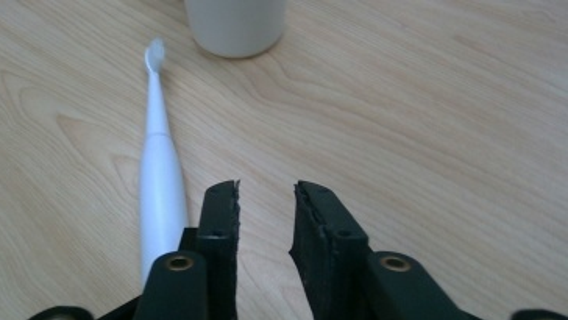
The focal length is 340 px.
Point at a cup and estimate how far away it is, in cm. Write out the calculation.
Location: (236, 27)
Edge pixels: (191, 28), (283, 28)
Size in the image = 283 - 191 = 92 px
True size: about 6.5 cm
Depth = focal length * true size / size in the image = 340 * 6.5 / 92 = 24.0 cm
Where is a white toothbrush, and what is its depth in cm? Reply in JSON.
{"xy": [164, 220], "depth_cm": 17.4}
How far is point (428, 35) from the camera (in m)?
0.247
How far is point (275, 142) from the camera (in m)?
0.208
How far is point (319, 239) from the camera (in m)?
0.081
